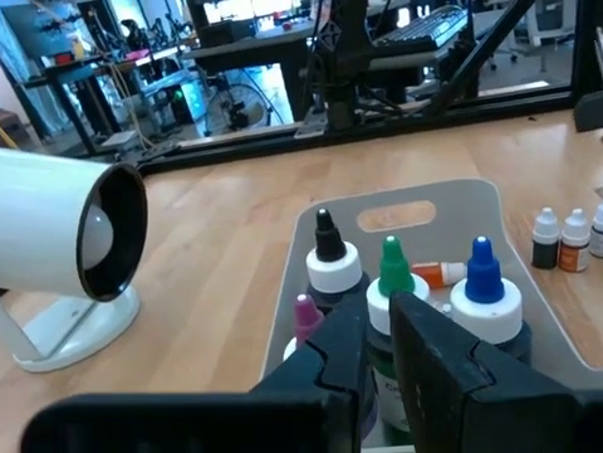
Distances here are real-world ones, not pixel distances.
[request] How far do you reckon the point at (93,131) is from the point at (318,332)? No need to be exact. Don't use digits.
[reply] four thousand three hundred forty-five millimetres
[request] Which object lies further away from the lens, the point at (540,312) or the point at (519,180)?
[reply] the point at (519,180)
[request] whether the point at (400,137) is farther from the viewer than the point at (318,332)
[reply] yes
[request] Say the depth of the point at (498,147). No need to be exact. Don't use digits.
[reply] five hundred thirteen millimetres
[request] Is the point at (93,131) nearer the camera than the point at (122,334), or is it the reverse?
[reply] the point at (122,334)
[request] Tell me the distance between the point at (122,334) and the point at (540,312). No need to be exact. Don't use digits.
[reply] three hundred twenty-five millimetres
[request] In the actual world, the point at (400,137) is how far from the point at (519,180)? No need to be exact. Don't use digits.
[reply] two hundred forty-one millimetres
